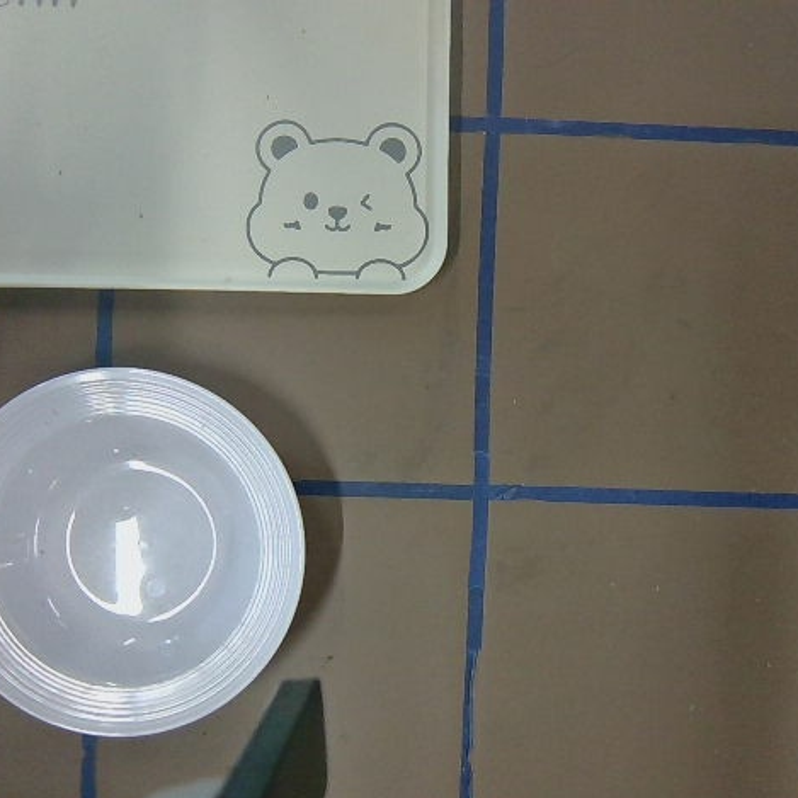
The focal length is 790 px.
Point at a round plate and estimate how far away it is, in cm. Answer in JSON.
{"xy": [128, 531], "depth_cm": 50.2}
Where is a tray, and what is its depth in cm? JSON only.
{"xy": [147, 143], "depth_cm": 50.3}
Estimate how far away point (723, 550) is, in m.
0.522
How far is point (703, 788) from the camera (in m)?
0.523
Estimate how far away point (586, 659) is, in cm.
52.0
